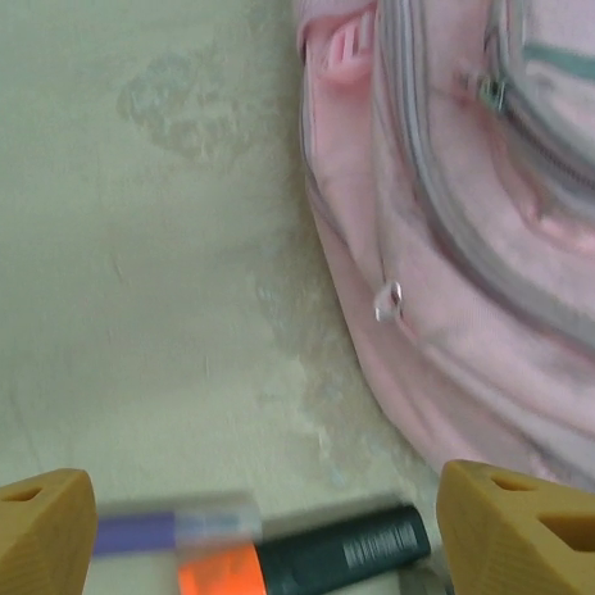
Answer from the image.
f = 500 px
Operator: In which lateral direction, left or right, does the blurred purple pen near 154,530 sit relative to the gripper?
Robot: left
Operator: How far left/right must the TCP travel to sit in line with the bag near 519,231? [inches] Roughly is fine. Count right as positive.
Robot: 3
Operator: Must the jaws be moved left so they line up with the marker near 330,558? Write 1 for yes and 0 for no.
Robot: 0
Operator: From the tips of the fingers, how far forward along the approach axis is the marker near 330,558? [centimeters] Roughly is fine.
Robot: 7
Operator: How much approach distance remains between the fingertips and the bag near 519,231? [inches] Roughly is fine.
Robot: 3
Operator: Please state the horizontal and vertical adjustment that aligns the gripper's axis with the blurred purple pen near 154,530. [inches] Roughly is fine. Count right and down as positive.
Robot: [-2, 4]
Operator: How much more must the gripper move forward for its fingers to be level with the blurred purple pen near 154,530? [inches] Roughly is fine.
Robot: 3
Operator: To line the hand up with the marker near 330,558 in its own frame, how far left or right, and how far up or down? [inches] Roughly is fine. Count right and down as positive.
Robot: [1, 4]
